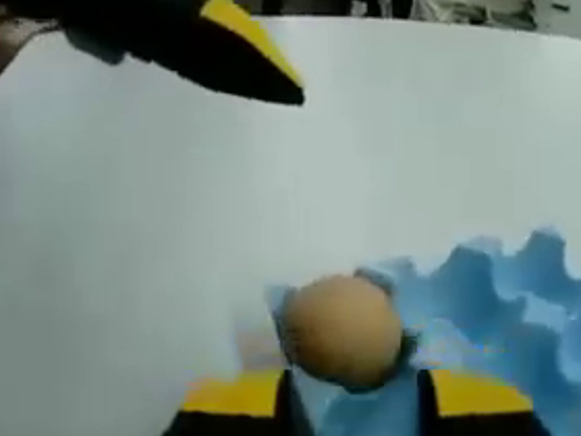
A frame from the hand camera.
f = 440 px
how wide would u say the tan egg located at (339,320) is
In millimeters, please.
40 mm
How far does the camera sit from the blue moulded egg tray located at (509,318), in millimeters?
162 mm
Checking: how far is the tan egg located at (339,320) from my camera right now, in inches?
5.1 in
